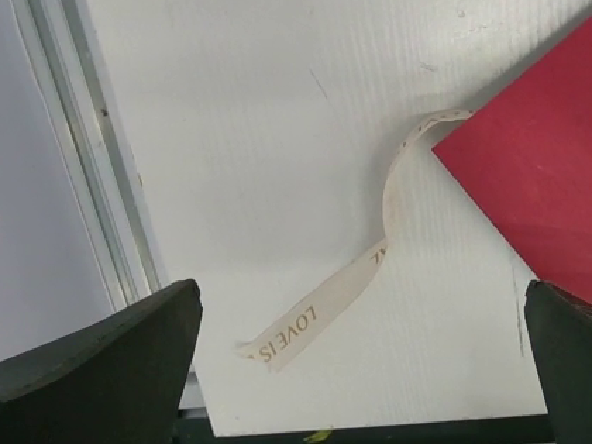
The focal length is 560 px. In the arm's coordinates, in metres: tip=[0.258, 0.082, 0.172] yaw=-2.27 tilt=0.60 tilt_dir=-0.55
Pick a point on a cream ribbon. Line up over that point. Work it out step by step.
Cream ribbon: at (337, 295)
Where the gripper would land: (393, 176)
Error right in the picture ≈ -0.032 m
Error up in the picture ≈ -0.072 m
Picture right, in the arm's axes = (cos(yaw), sin(yaw)) = (cos(-2.27), sin(-2.27)) = (-0.644, -0.765)
Picture up, in the arm's axes = (-sin(yaw), cos(yaw)) = (0.765, -0.644)
Move = error right * picture right + error up * picture up = -0.032 * (-0.644, -0.765) + (-0.072) * (0.765, -0.644) = (-0.034, 0.071) m
Target = tip + move = (0.258, 0.082) + (-0.034, 0.071) = (0.224, 0.153) m
Length of the move = sqrt((-0.034)^2 + 0.071^2) = 0.079 m
Lined up to begin with (within 0.02 m)? 0.079 >= 0.02, so no
